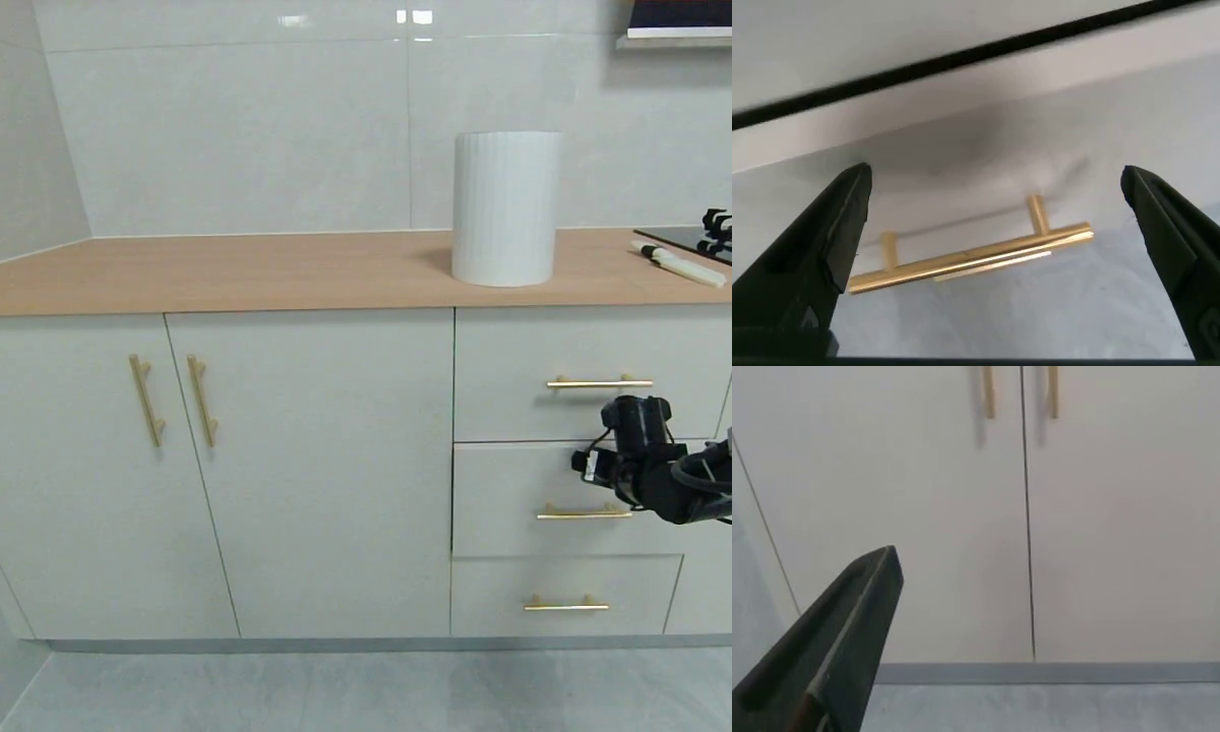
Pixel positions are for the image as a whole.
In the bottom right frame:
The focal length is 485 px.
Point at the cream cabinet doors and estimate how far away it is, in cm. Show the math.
Pixel: (1017, 484)
Opposite edges: (755, 488), (1024, 477)
Size in the image = √((1024 − 755)² + (488 − 477)²) = 269 px
Actual size ≈ 38.4 cm
Depth = focal length × actual size / size in the image = 485 × 38.4 / 269 = 69.2 cm
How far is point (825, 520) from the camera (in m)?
0.714
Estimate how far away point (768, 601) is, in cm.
77.8
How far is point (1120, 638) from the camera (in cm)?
86.0
